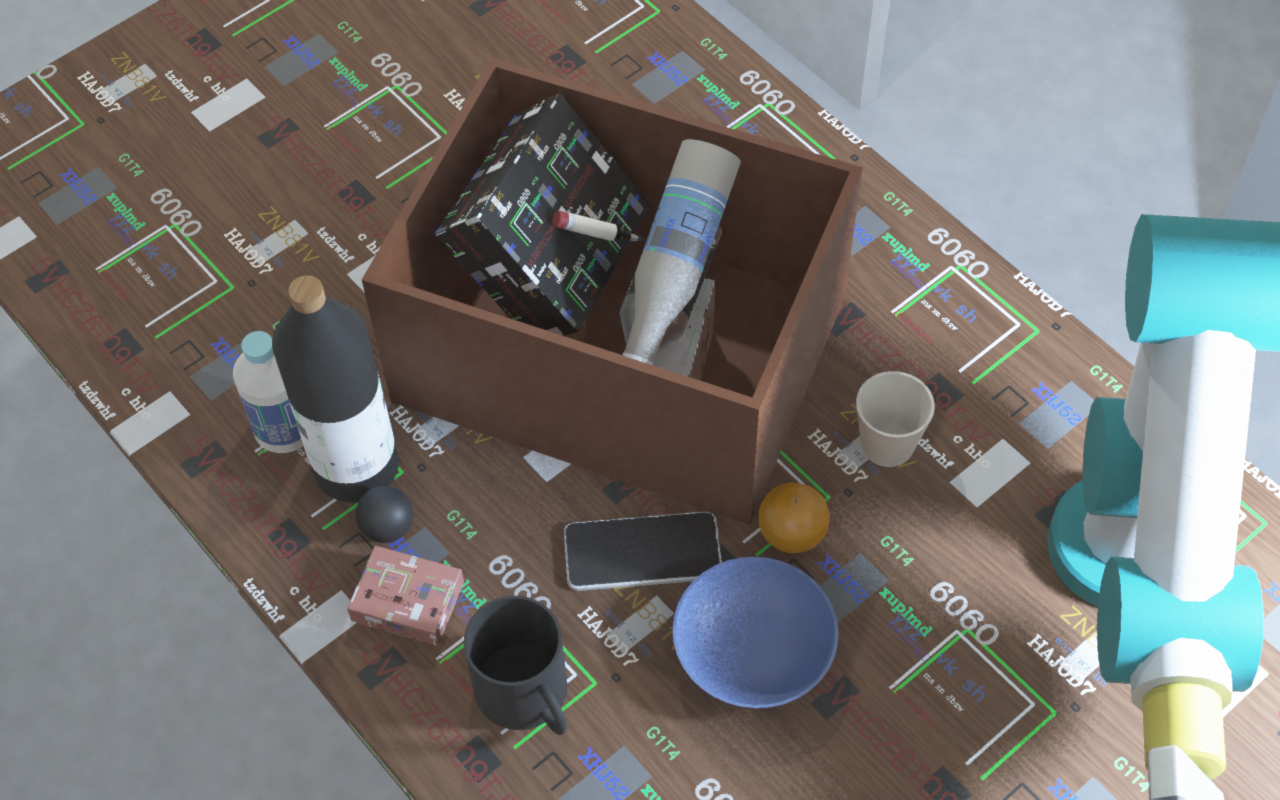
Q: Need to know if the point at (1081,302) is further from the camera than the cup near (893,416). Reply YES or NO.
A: YES.
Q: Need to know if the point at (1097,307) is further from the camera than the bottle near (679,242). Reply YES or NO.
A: YES.
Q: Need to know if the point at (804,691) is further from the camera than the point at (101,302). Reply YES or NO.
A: NO.
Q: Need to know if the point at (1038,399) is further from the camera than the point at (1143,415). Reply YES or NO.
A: YES.
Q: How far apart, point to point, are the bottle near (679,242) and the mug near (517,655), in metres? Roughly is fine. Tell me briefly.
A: Roughly 0.4 m in a straight line.
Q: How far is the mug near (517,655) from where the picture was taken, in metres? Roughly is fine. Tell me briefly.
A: Approximately 1.8 m.
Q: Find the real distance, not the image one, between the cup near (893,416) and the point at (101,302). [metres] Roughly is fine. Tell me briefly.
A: ~0.9 m
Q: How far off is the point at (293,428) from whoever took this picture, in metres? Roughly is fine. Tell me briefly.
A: Somewhere near 1.9 m.
